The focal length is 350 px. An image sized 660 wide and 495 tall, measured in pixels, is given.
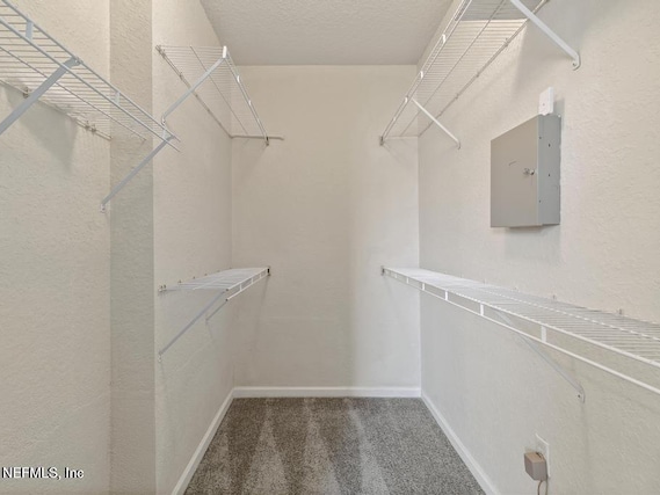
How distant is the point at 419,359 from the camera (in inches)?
99.8

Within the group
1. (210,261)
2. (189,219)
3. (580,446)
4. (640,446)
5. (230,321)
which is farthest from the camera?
(230,321)

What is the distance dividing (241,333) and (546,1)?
2.40 meters

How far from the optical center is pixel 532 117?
1.13 meters

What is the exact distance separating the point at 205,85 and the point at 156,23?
1.66 ft

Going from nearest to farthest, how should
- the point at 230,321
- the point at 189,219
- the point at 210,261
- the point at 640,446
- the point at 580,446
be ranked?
the point at 640,446 → the point at 580,446 → the point at 189,219 → the point at 210,261 → the point at 230,321

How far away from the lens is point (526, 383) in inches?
47.7

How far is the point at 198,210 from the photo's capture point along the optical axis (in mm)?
1805

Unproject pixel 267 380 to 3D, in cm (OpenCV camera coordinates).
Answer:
(-46, 97, 252)

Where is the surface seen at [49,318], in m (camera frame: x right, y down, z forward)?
(-0.81, 0.20, 0.98)

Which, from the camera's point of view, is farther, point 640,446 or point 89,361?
point 89,361

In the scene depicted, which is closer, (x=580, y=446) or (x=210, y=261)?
(x=580, y=446)

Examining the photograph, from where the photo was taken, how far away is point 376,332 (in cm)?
253

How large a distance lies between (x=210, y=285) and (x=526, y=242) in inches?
47.9

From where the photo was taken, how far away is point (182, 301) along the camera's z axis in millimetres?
1582

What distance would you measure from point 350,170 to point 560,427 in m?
1.91

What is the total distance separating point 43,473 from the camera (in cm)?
94

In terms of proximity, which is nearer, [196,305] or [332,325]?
[196,305]

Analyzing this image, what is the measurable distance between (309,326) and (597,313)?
189 centimetres

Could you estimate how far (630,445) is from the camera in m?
0.81

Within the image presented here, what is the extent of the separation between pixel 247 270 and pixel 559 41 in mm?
1873

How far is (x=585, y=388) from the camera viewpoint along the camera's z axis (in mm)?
947

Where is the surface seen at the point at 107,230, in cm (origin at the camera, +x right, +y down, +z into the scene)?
(-83, -6, 127)
